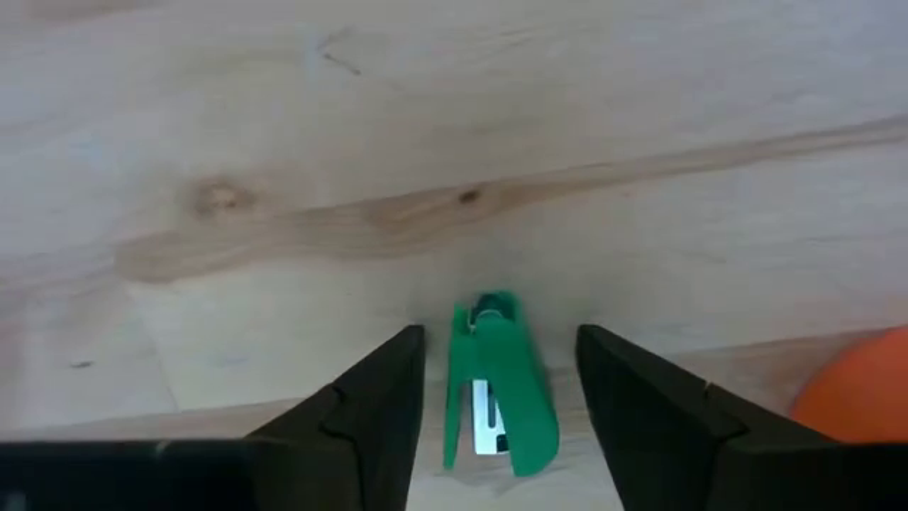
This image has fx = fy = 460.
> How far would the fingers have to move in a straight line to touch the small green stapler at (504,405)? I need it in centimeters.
About 1.6cm
